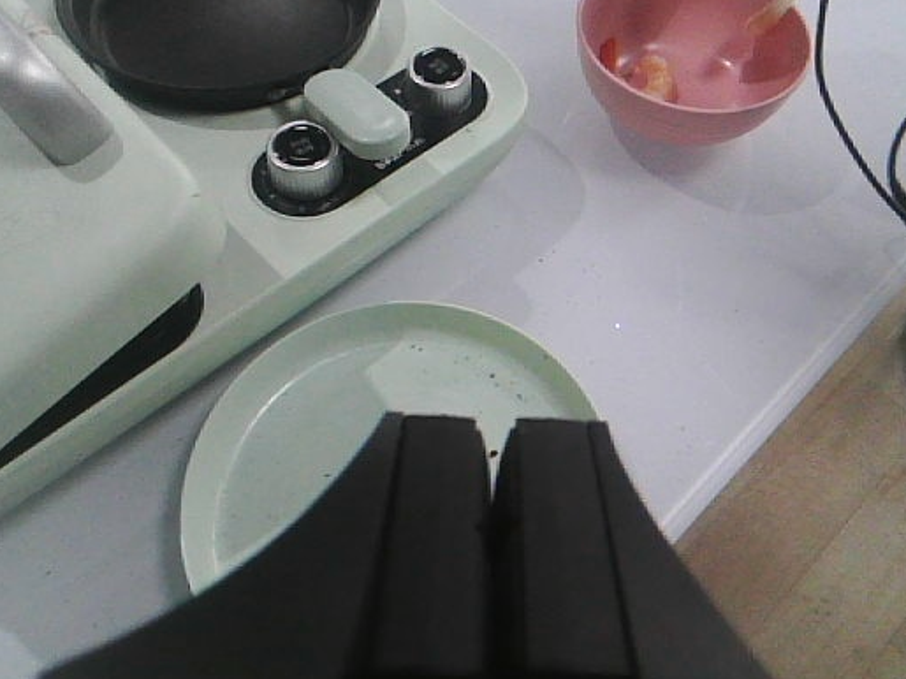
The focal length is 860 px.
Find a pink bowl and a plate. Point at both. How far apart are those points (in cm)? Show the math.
Pink bowl: at (681, 7), depth: about 54.6 cm
Plate: at (291, 421), depth: about 39.9 cm
Difference across the image: about 31.8 cm
Depth difference = 54.6 - 39.9 = 14.7 cm
Straight-line distance = sqrt(difference across the image^2 + depth difference^2) = sqrt(31.8^2 + 14.7^2) = 35.0 cm
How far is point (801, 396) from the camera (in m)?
0.433
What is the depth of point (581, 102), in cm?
53.9
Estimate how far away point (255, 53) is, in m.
0.468
